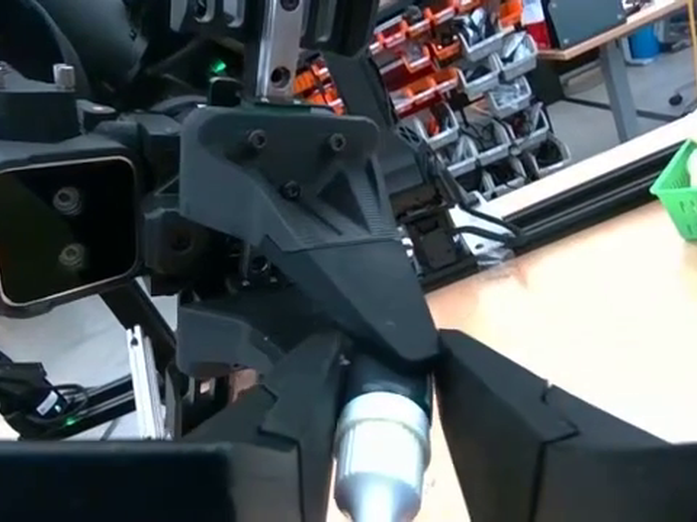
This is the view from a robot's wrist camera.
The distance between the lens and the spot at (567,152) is 78.2 inches.
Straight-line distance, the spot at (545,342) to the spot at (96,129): 14.1 inches.
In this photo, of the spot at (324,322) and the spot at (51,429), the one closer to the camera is the spot at (324,322).
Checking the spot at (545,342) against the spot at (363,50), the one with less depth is the spot at (363,50).
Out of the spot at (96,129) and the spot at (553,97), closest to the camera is the spot at (96,129).
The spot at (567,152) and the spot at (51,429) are 79.4 inches apart.
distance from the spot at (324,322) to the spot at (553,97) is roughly 159.5 inches
